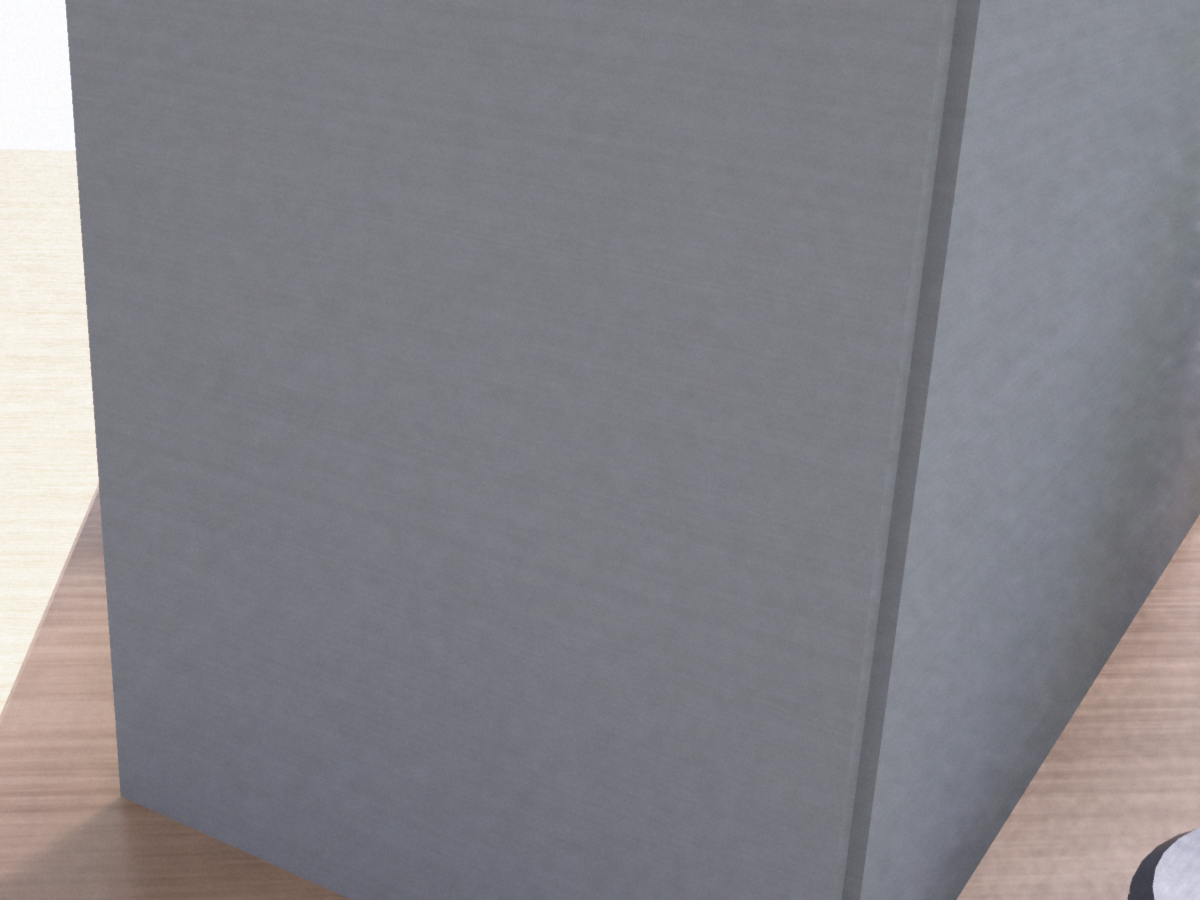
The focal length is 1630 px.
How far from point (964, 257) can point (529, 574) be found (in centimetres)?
10.2

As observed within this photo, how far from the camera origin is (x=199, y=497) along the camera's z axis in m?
0.351

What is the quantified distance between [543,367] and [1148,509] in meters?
0.264

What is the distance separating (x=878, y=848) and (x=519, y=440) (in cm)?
10.1

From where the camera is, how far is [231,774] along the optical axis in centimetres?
37.4

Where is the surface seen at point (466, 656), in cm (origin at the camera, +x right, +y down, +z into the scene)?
(-2.7, 4.1, 32.5)

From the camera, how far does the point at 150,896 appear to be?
36.3 centimetres

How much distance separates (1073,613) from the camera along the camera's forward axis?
0.421m

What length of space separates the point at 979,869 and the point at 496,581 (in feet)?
0.498

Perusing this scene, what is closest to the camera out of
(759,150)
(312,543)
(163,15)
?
(759,150)

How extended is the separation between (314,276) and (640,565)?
8.5cm

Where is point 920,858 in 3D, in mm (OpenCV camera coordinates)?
(66, 84, 335)

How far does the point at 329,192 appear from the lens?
307 mm

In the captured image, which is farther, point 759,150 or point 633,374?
point 633,374

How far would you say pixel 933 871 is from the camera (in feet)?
1.144

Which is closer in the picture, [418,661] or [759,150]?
[759,150]

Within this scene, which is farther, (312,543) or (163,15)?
(312,543)

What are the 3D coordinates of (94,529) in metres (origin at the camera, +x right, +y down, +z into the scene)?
(-0.167, 0.026, 0.536)

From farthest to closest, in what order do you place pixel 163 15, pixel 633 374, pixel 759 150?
pixel 163 15, pixel 633 374, pixel 759 150

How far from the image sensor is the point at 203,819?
384mm

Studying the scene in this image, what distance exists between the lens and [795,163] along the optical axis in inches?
10.13

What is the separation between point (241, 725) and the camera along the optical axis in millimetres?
367

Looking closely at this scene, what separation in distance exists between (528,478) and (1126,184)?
15.3 cm
